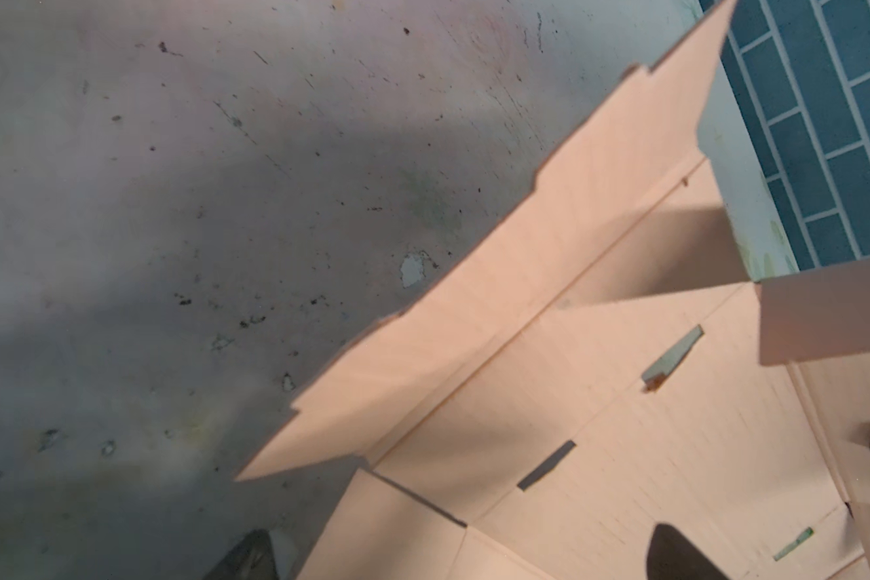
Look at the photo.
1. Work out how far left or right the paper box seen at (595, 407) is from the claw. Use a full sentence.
Measured sideways from the fingers, the position of the paper box seen at (595, 407) is 3.8 cm right.
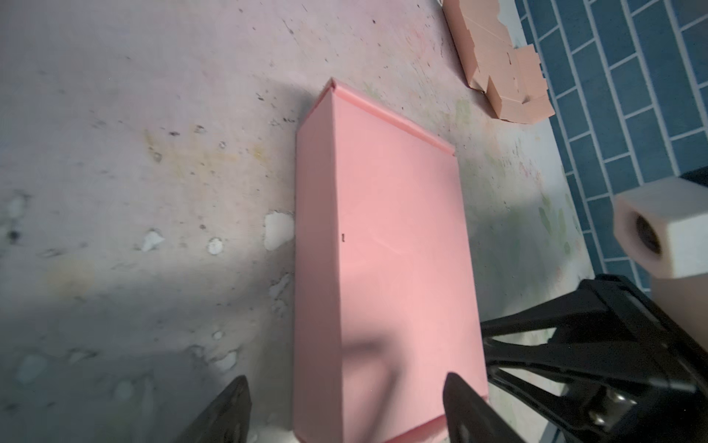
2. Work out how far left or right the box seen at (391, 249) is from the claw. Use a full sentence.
Measured sideways from the fingers, the position of the box seen at (391, 249) is 2.3 cm right.
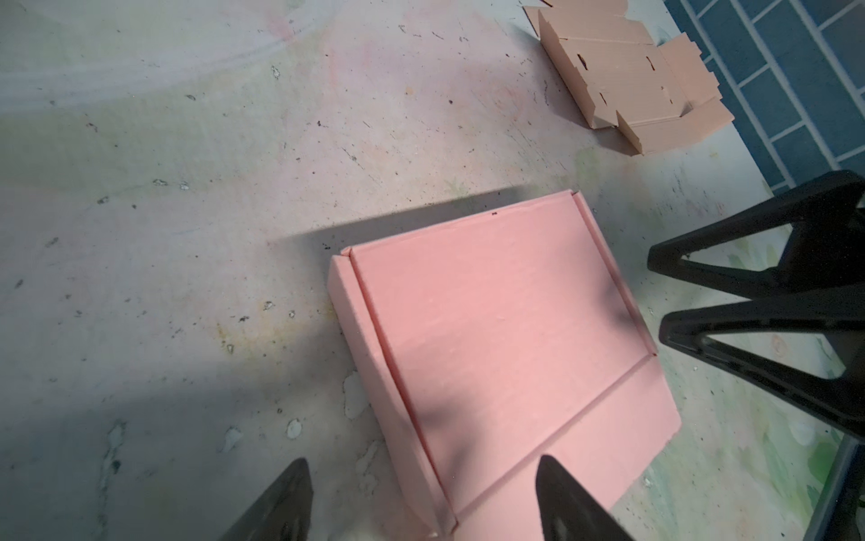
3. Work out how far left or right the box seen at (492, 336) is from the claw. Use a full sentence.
Measured sideways from the fingers, the position of the box seen at (492, 336) is 3.3 cm right.
